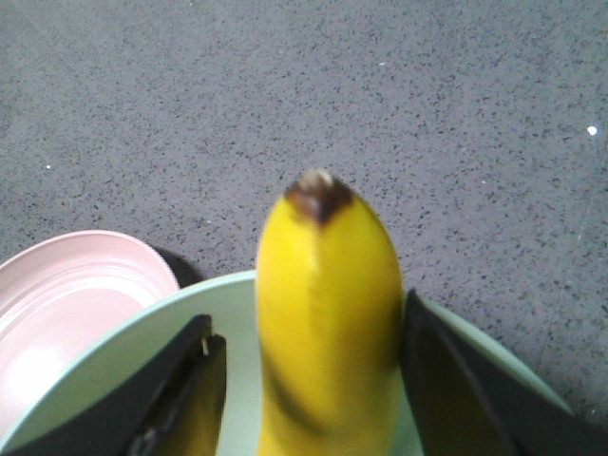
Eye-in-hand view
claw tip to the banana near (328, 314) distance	0.5 inches
